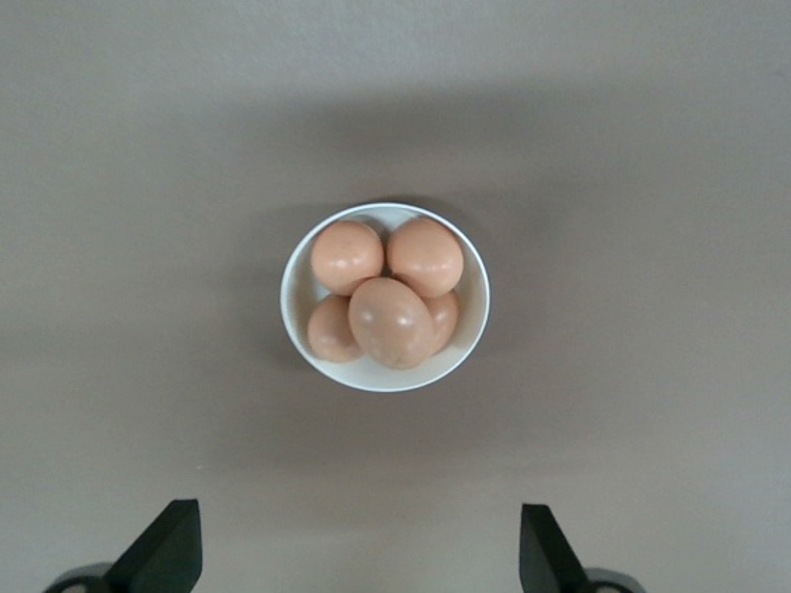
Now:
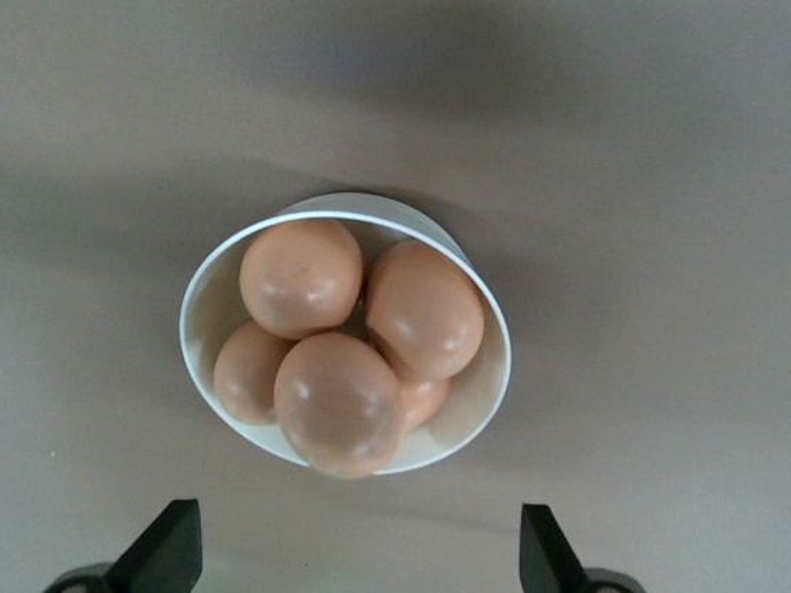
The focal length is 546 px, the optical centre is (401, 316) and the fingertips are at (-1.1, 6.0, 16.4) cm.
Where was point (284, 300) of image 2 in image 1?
[341, 267]
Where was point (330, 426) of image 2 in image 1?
[390, 334]
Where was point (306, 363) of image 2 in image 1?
[364, 298]
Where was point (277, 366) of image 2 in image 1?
[347, 313]
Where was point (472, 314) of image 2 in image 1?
[453, 246]
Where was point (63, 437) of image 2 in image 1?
[206, 448]
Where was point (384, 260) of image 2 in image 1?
[393, 236]
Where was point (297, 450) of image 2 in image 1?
[378, 360]
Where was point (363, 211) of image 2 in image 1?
[376, 207]
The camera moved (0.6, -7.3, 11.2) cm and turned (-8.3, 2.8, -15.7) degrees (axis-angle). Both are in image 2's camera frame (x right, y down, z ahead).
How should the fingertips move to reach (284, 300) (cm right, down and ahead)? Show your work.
In image 1: (341, 267)
Lens distortion: small
With the camera's turn undone = (341, 267) rotated by (8.3, -2.8, 15.7) degrees = (339, 167)
Shift in y = 167 - 300 = -133 px
Pixels from centre = 167 - 316 = -149 px
Depth = (focal length · move down - pixels from centre · move ahead) / shift = (546 · (-7.3) - (-149) · 11.2) / (-133) = (-3985.8 - (-1668.8)) / (-133) = -2317 / (-133) = 17.4 cm
Right of the camera = (x - centre x) · depth / focal length = (284 - 401) · 17.4 / 546 = -3.7 cm
Down from the camera = (y - centre y) · depth / focal length = (300 - 316) · 17.4 / 546 = -0.5 cm
Offset = (right, down, depth) - fingertips = (-3.7, -0.5, 17.4) - (-1.1, 6.0, 16.4) = (-2.6, -6.5, 1.0) cm
If I closed now, would that point be between the fingertips? no
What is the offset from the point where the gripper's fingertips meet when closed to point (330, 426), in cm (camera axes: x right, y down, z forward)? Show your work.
In image 1: (390, 334)
Lens distortion: small
With the camera's turn undone = (390, 334) rotated by (8.3, -2.8, 15.7) degrees = (370, 248)
Shift in y = 248 - 426 = -178 px
Pixels from centre = 248 - 316 = -68 px
Depth = (focal length · move down - pixels from centre · move ahead) / shift = (546 · (-7.3) - (-68) · 11.2) / (-178) = (-3985.8 - (-761.6)) / (-178) = -3224.2 / (-178) = 18.1 cm
Right of the camera = (x - centre x) · depth / focal length = (330 - 401) · 18.1 / 546 = -2.4 cm
Down from the camera = (y - centre y) · depth / focal length = (426 - 316) · 18.1 / 546 = 3.6 cm
Offset = (right, down, depth) - fingertips = (-2.4, 3.6, 18.1) - (-1.1, 6.0, 16.4) = (-1.3, -2.4, 1.7) cm
If I closed now, would that point be between the fingertips? no
